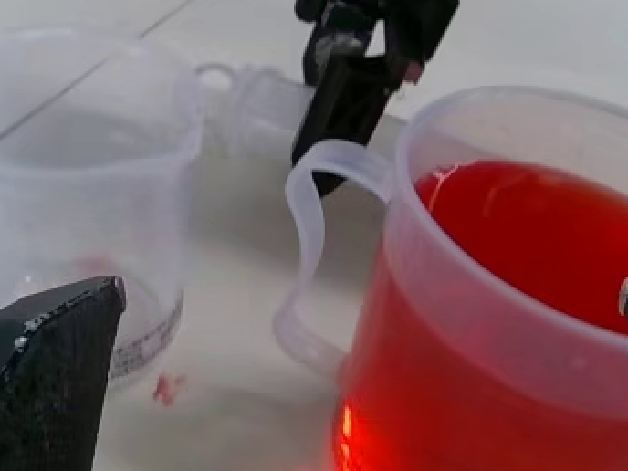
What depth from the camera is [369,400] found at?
6.88 inches

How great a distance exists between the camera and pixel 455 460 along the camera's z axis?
0.160 metres

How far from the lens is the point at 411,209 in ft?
0.486

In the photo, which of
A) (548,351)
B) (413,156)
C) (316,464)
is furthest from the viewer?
(316,464)

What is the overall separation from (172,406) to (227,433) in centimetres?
1.9

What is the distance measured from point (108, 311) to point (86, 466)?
2.0 centimetres

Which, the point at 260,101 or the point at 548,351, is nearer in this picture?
the point at 548,351

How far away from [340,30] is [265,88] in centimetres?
5.3

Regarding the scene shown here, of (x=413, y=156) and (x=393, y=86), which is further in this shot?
(x=393, y=86)

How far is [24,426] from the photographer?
69 millimetres

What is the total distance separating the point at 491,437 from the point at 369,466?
0.043 metres

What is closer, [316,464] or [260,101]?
[316,464]

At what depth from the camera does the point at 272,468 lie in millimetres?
209

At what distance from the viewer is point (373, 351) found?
6.68 inches

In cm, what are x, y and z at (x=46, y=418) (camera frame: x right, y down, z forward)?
(-2.8, 1.9, 7.3)

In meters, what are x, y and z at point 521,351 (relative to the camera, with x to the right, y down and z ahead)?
(0.039, 0.022, 0.136)

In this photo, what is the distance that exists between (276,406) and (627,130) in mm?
130

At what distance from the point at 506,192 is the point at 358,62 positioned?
8.7 cm

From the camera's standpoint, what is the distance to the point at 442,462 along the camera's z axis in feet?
0.530

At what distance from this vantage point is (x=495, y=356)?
139 millimetres

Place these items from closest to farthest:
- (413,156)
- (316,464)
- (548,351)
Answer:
1. (548,351)
2. (413,156)
3. (316,464)

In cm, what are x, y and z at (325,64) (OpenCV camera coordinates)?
(0.4, -6.3, 26.6)

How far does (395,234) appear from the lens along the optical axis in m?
0.158
